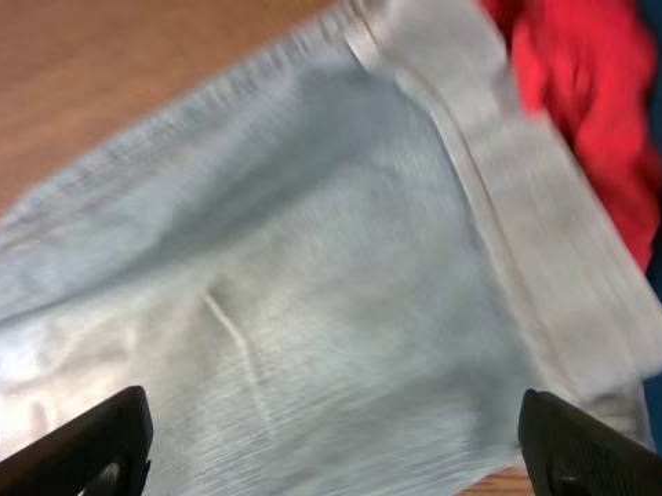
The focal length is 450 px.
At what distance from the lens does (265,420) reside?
212 millimetres

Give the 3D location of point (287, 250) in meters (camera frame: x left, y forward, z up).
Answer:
(0.020, 0.207, -0.001)

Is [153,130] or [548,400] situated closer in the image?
[548,400]

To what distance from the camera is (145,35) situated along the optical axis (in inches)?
9.34

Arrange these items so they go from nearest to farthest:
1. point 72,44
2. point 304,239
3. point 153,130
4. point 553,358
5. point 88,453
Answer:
point 88,453 < point 553,358 < point 304,239 < point 153,130 < point 72,44

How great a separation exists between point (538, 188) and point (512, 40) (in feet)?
0.185

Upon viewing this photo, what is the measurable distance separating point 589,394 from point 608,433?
4.13 inches

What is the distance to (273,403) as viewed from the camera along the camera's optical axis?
0.210 meters

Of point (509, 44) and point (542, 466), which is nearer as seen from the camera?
point (542, 466)

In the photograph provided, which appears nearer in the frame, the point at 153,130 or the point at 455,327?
the point at 455,327

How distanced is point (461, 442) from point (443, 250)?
0.258 ft

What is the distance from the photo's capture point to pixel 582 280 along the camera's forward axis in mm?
161

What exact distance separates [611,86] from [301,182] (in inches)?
4.97

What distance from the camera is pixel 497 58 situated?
17.1cm

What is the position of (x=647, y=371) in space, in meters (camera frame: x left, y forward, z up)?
(-0.111, 0.152, -0.043)

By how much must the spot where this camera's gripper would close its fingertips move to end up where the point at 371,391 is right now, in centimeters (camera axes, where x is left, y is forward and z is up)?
(-1.5, 9.8, -2.8)

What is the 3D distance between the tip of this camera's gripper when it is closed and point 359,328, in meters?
0.100

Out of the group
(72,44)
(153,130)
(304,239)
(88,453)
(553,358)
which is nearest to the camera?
(88,453)

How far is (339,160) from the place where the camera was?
19.8 centimetres

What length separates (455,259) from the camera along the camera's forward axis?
0.180 metres

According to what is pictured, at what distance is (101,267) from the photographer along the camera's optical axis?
0.248 meters

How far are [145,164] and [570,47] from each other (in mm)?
202

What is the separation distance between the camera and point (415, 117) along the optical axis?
0.186 m

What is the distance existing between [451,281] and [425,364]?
36 mm

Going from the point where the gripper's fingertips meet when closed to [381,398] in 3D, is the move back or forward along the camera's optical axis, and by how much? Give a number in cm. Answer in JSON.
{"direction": "forward", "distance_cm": 9.7}

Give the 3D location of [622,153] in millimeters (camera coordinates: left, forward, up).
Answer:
(-102, 151, 33)

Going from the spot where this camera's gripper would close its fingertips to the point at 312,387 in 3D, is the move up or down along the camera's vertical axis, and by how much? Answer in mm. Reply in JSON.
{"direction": "down", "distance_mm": 29}
